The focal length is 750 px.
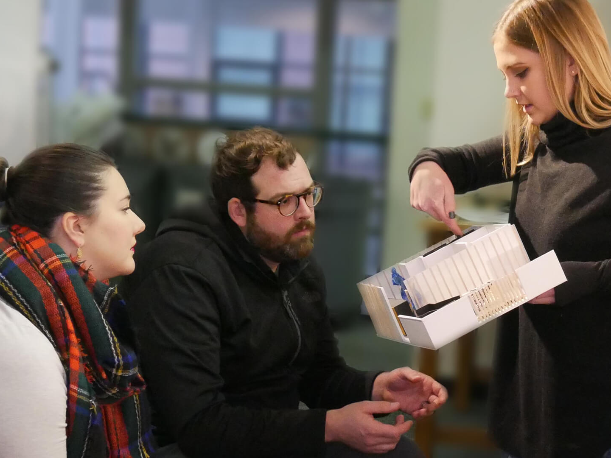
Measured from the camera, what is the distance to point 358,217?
2683 millimetres

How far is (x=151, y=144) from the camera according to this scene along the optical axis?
280 cm

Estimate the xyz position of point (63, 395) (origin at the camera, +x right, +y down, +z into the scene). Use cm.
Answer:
(-37, 26, 116)

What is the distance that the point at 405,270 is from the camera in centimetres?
142

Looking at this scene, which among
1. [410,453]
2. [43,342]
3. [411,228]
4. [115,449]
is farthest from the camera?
[411,228]

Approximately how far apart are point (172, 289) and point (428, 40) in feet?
4.49

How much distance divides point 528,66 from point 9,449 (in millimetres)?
1080

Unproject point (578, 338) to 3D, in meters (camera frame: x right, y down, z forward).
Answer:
(0.53, 0.21, 1.45)

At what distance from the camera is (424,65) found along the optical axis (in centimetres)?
243

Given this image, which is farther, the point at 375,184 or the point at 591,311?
the point at 375,184

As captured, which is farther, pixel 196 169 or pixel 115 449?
pixel 196 169

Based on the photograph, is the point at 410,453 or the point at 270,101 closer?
the point at 410,453

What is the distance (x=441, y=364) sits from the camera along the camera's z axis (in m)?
2.54

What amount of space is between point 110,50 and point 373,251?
4.00 ft

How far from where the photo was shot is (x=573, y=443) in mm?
1457

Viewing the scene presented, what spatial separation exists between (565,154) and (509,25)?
27 centimetres

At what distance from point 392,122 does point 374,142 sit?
3.8 inches

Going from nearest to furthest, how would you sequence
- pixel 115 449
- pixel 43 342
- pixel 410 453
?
pixel 43 342
pixel 115 449
pixel 410 453

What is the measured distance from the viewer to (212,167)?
1.65 m

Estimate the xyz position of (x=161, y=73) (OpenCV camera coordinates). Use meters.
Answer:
(-0.53, -0.57, 2.76)

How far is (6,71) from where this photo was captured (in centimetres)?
280

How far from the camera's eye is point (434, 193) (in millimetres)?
1539

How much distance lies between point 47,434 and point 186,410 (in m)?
0.33
